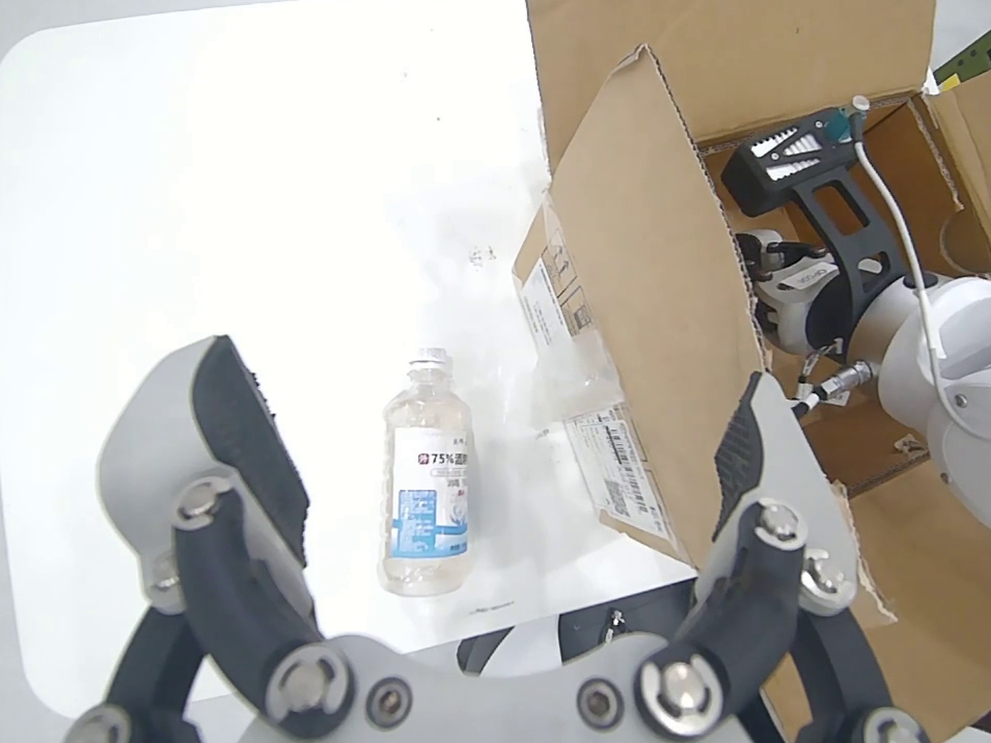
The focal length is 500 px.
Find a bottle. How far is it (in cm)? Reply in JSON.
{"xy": [428, 422], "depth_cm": 37.1}
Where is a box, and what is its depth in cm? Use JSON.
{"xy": [677, 38], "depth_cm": 25.8}
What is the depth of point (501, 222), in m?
0.46
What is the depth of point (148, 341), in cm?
39.7
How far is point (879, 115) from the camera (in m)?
0.35
